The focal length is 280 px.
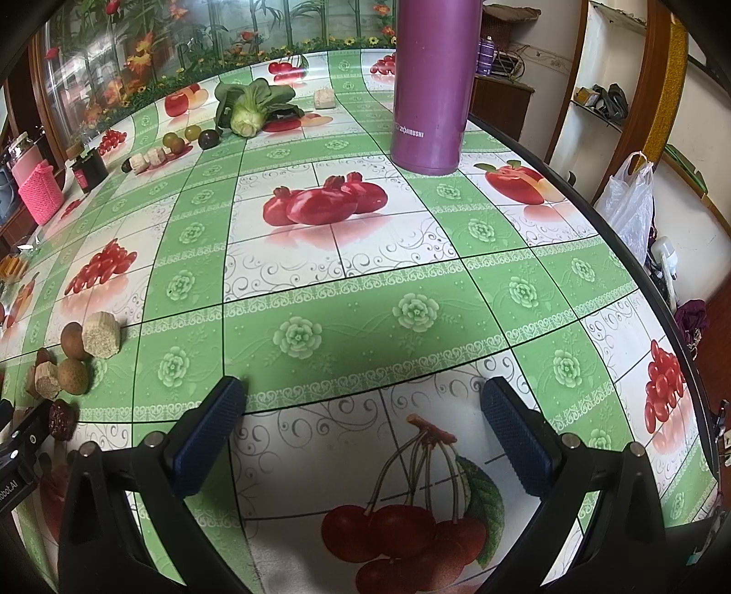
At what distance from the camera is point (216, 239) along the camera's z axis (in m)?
0.165

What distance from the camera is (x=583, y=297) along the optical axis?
0.454 feet

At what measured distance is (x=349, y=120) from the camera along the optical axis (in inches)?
11.64

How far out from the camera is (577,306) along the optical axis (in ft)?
0.442

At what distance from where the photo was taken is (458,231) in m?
0.170

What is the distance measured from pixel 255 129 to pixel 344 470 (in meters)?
0.337

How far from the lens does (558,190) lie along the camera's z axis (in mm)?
212

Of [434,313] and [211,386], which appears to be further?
[434,313]

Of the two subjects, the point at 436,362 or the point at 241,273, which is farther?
the point at 241,273

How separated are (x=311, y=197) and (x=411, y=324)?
12.0cm

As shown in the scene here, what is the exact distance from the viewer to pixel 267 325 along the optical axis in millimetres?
129

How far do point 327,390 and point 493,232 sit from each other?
144 millimetres

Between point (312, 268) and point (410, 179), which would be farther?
point (410, 179)

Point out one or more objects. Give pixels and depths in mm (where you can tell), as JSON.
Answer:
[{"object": "white plastic bag", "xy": [632, 205]}, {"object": "tall purple metal thermos", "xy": [432, 87], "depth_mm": 153}]

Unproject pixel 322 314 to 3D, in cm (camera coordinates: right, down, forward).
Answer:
(-1.9, 0.6, 13.3)

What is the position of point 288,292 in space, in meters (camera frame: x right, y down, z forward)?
(-0.037, -0.005, 0.140)

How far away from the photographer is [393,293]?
5.51 inches

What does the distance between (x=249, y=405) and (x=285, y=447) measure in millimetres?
24
